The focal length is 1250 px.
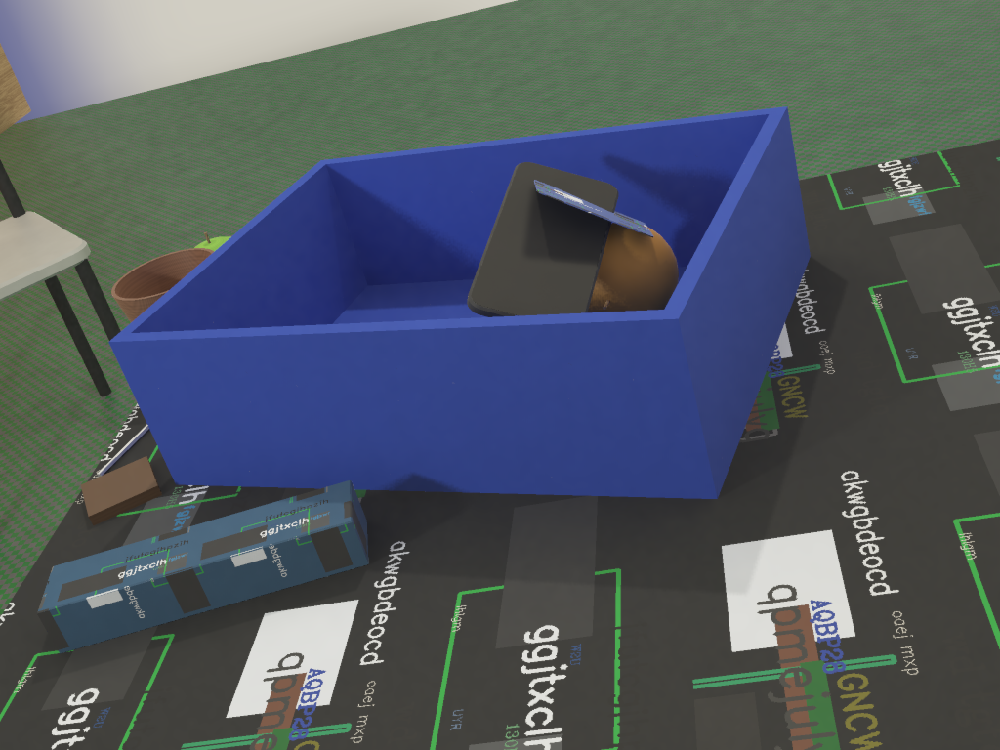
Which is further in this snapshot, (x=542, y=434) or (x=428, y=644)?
(x=542, y=434)

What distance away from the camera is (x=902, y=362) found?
0.788 metres

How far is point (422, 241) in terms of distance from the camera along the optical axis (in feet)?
3.476

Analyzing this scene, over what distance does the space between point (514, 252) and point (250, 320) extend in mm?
237

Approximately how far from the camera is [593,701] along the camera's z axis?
0.605m

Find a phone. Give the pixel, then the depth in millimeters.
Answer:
(543,247), 847 millimeters

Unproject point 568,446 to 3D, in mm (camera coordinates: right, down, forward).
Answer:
(41, 42, 737)

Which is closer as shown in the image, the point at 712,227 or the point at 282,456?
the point at 712,227

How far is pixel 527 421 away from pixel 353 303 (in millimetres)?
385

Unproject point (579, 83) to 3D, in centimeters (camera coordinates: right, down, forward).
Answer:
(25.6, -93.9, 401.4)

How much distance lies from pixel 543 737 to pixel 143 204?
379.4 cm

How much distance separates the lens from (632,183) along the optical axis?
37.58 inches

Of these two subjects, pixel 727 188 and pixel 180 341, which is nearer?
pixel 180 341

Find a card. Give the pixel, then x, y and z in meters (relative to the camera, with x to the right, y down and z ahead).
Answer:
(592,208), at (0.064, -0.115, 0.863)

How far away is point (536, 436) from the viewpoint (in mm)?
742

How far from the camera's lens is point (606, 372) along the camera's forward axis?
69.7 cm

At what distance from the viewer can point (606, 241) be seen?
0.872 m

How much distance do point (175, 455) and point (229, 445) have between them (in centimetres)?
5.3

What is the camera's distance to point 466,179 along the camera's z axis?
1009 millimetres
